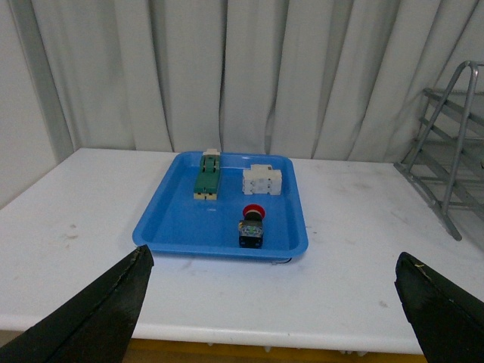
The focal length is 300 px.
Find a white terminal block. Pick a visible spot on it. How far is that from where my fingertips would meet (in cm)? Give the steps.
Where the fingertips would meet: pixel (268, 249), depth ≈ 10.2 cm
White terminal block: pixel (262, 179), depth ≈ 58.8 cm
Forward = object depth − fingertip depth = 58.8 − 10.2 = 48.6 cm
Right of the fingertips ≈ 3.2 cm
Down from the fingertips ≈ -3.4 cm
Total distance = √(forward² + right² + down²) = √(48.6² + 3.2² + (-3.4)²) = 48.8 cm
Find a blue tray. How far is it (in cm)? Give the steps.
Position in the image: (182, 224)
Edge pixels: (151, 199), (301, 210)
Size in the image = √((301 − 151)² + (210 − 199)²) = 150 px
Actual size ≈ 25.8 cm
Distance from the camera = focal length × actual size / size in the image = 300 × 25.8 / 150 = 51.6 cm
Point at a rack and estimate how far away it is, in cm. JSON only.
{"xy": [434, 164], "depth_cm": 60.5}
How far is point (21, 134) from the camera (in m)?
0.592
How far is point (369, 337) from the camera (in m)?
0.353
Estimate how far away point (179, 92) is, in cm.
65.6
